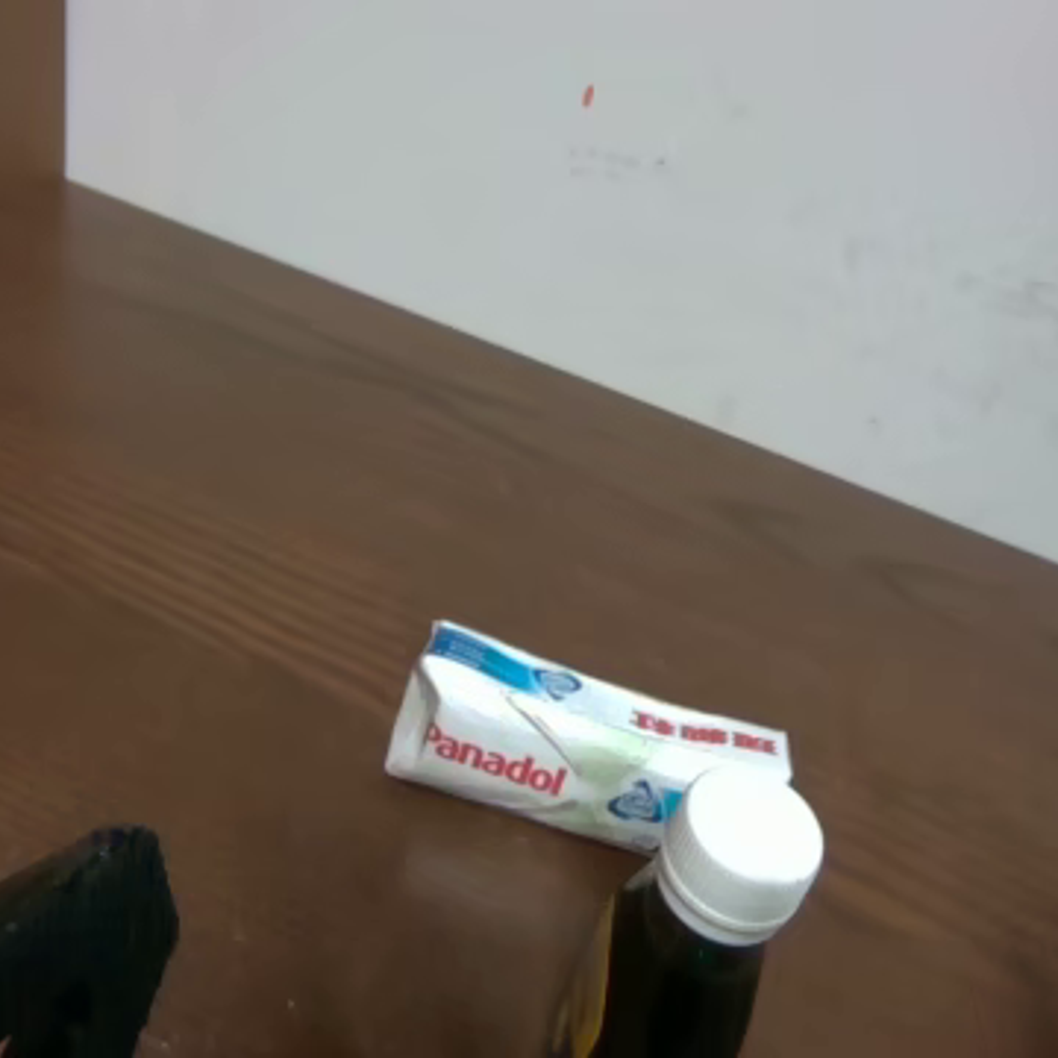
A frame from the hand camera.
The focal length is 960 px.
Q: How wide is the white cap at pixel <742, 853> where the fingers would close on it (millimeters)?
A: About 29mm.
